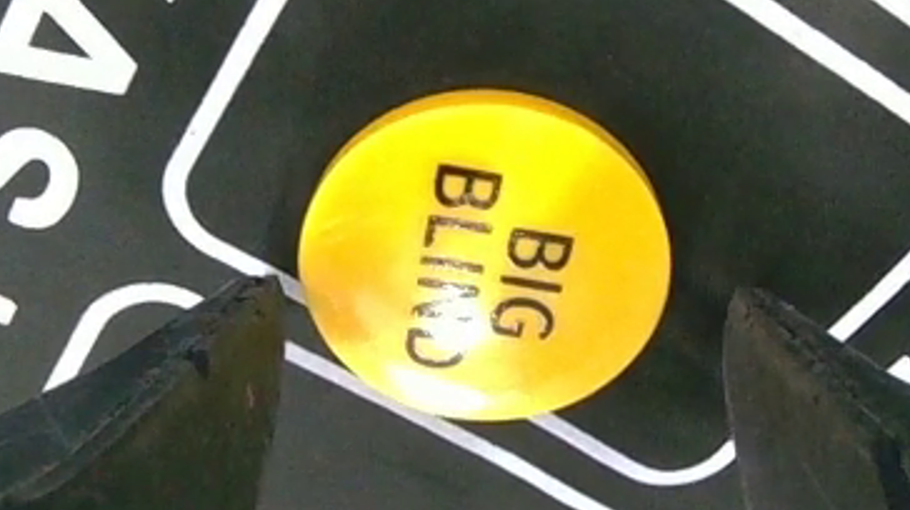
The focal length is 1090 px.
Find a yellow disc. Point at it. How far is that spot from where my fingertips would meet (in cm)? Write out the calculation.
Where the fingertips would meet: pixel (497, 309), depth ≈ 14.9 cm
Yellow disc: pixel (486, 231), depth ≈ 14.3 cm
Forward = object depth − fingertip depth = 14.3 − 14.9 = -0.6 cm
Right of the fingertips ≈ -0.1 cm
Down from the fingertips ≈ -1.1 cm
Straight-line distance = √(forward² + right² + down²) = √((-0.6)² + (-0.1)² + (-1.1)²) = 1.3 cm
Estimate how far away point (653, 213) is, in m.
0.142
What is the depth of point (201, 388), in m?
0.112
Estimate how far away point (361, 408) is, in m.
0.164
